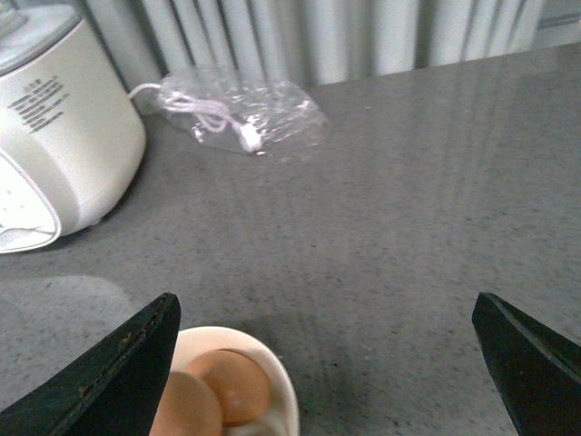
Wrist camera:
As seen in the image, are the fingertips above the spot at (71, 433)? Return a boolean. True.
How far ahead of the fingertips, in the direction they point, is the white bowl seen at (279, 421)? Still 4.4 cm.
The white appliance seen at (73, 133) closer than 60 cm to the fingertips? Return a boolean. True
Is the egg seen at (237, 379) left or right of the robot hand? I'd say left.
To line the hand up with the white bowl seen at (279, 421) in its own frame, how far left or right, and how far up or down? Move 1.5 cm to the left and 13.0 cm down.
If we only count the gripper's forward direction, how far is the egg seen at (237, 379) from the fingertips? Approximately 5.7 cm.
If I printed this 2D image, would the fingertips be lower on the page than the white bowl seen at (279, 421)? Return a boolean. False.
